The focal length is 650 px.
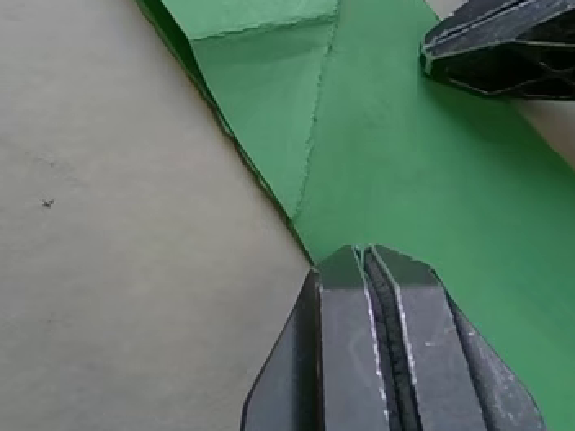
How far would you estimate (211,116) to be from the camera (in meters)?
0.122

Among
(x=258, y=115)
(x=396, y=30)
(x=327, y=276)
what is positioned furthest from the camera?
(x=396, y=30)

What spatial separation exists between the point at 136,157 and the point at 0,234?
1.02 inches

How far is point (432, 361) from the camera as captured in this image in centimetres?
6.6

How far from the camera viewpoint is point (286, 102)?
0.370ft

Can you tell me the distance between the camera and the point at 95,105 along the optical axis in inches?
4.43

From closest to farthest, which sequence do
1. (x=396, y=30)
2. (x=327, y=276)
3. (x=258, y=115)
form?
(x=327, y=276)
(x=258, y=115)
(x=396, y=30)

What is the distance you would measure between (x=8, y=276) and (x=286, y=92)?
0.054 m

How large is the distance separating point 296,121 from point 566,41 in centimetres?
5.7

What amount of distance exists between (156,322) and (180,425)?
16mm

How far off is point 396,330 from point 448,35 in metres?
0.090

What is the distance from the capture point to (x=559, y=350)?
11.3 cm

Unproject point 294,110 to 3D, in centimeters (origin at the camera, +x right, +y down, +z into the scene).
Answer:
(0.1, -1.8, 11.3)

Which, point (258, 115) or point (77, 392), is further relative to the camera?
point (258, 115)

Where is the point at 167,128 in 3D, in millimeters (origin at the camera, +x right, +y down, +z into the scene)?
(-21, -16, 117)

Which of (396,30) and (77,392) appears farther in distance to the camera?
(396,30)

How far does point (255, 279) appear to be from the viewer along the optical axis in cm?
10.8

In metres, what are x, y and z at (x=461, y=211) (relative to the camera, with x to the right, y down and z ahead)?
(0.033, -0.001, 0.121)

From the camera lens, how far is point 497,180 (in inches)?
5.06

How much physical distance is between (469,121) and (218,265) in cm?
6.3

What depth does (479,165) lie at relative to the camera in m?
0.128

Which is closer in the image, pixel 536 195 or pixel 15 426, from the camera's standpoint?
pixel 15 426

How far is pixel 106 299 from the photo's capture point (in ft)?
0.314
